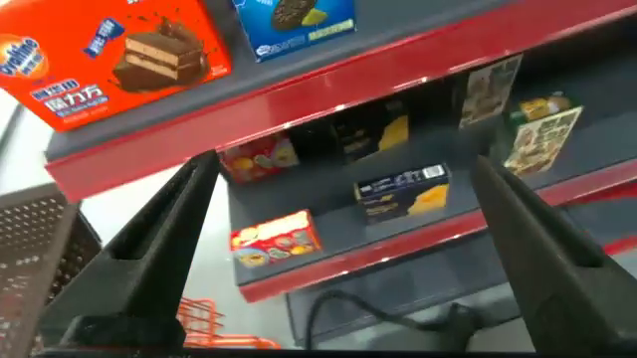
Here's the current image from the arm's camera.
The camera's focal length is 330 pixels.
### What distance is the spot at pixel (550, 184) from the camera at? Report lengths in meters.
The depth is 0.626 m.

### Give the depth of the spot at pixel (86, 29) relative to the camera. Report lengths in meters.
The depth is 0.233 m.

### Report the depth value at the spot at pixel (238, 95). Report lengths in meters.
The depth is 0.272 m.

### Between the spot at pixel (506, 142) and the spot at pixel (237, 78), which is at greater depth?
The spot at pixel (506, 142) lies farther out.

